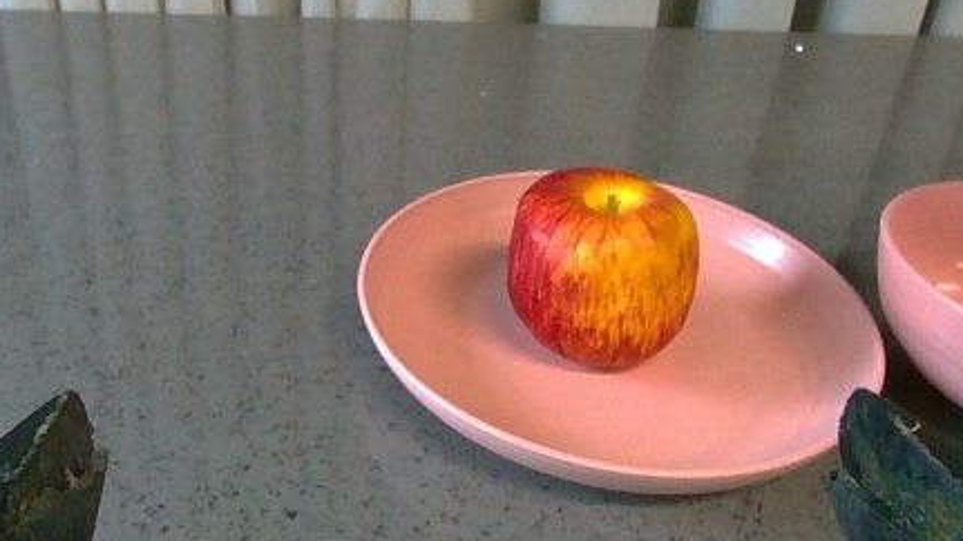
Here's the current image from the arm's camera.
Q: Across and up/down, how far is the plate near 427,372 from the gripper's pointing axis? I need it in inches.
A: right by 0.5 inches; down by 5.6 inches
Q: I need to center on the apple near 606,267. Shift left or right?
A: right
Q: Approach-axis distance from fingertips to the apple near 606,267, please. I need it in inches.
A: 7.0 inches
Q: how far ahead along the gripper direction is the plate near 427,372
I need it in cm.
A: 17.5 centimeters
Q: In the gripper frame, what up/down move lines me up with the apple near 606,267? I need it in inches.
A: down by 3.9 inches
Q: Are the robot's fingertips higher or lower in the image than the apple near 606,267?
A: lower
